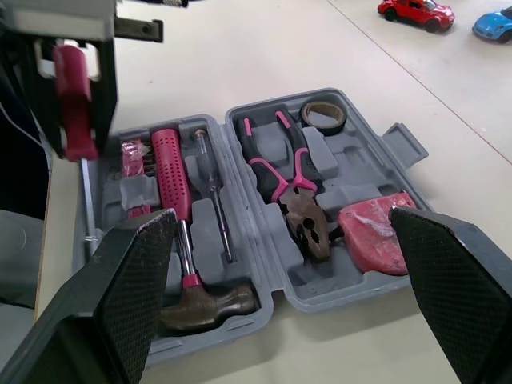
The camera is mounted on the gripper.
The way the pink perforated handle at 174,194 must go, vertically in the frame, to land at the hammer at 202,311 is down.
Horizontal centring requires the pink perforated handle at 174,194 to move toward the right.
